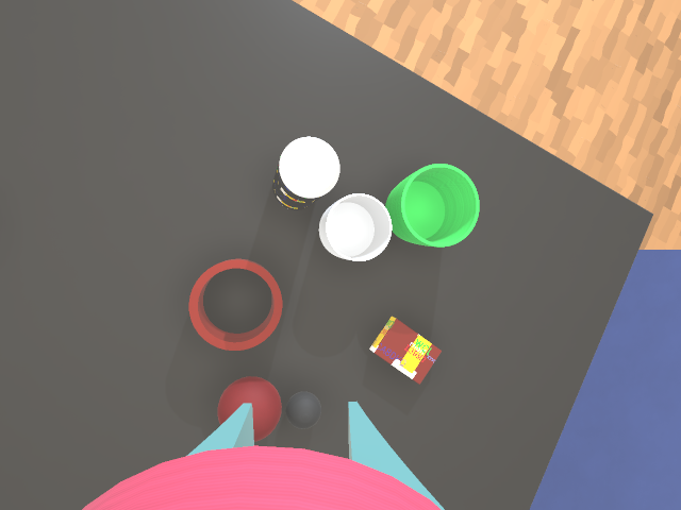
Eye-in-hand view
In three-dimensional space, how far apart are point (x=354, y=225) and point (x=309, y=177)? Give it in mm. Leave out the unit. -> 153
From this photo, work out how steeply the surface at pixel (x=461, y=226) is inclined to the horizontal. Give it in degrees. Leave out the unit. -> 87
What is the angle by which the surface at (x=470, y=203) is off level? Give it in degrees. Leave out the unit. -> 87
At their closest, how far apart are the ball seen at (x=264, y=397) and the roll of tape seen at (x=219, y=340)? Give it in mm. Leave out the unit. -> 33
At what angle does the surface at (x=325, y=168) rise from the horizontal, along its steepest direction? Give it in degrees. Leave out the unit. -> 0
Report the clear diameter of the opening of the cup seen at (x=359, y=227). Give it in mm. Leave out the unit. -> 67
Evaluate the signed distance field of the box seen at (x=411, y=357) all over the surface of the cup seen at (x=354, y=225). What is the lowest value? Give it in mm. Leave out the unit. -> 82
